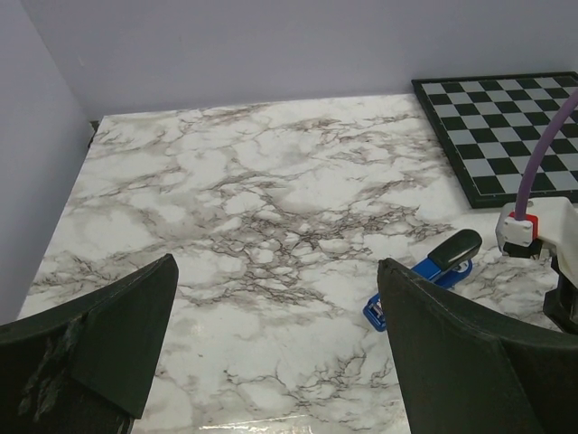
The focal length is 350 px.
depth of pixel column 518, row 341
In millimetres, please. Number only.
61
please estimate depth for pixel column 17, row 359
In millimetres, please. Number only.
63
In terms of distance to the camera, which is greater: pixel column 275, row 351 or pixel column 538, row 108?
pixel column 538, row 108
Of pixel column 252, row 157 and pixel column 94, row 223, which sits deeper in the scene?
pixel column 252, row 157
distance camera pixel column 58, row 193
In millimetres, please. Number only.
554
